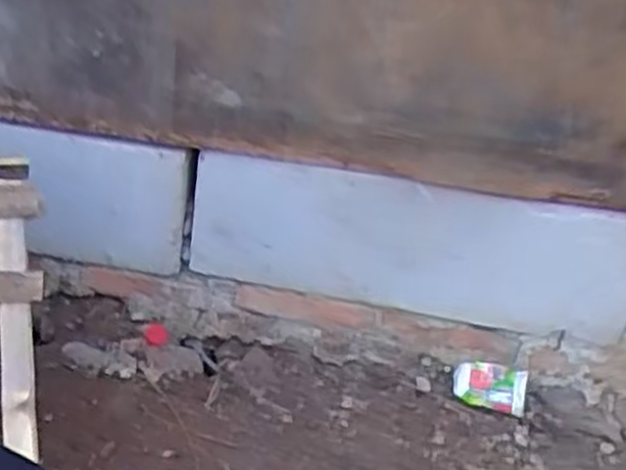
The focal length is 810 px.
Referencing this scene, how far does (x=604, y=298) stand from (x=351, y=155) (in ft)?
1.285

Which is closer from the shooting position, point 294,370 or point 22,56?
point 22,56

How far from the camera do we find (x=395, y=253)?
3.641ft

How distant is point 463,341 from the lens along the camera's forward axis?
1.165m

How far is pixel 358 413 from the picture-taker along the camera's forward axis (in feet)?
3.549

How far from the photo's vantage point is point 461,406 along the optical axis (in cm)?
110.9

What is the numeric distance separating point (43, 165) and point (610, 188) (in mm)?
739

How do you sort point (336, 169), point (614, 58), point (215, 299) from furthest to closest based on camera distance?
point (215, 299) → point (336, 169) → point (614, 58)

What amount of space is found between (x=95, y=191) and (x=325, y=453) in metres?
0.468

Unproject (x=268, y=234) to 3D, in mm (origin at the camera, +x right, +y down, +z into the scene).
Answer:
(-62, -1, 1118)

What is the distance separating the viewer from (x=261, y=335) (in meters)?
1.170

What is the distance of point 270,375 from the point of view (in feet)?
3.693

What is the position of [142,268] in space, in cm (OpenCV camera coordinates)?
(-25.0, 4.9, 117.4)

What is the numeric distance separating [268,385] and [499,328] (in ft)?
1.103

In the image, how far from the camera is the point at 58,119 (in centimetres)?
103.7

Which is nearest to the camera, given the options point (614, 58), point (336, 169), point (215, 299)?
point (614, 58)

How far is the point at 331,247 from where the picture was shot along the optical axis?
1115mm

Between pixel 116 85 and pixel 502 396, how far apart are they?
2.151 ft

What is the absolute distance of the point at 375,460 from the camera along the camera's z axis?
3.360 feet

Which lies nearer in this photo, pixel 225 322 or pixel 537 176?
pixel 537 176

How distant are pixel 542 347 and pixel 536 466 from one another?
0.176 meters

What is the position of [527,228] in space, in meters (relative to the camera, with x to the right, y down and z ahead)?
(0.278, -0.009, 1.060)

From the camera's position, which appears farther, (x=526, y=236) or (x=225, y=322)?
(x=225, y=322)
